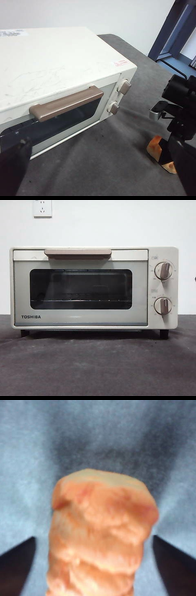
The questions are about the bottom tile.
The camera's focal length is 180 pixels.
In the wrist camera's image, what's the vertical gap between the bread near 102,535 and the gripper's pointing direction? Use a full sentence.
Looking through the wrist camera, the vertical separation between the gripper's forward line and the bread near 102,535 is 2.4 cm up.
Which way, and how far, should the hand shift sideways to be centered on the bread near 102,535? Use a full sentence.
The left/right gap between the gripper fingers and the bread near 102,535 measures 0.3 cm to the right.
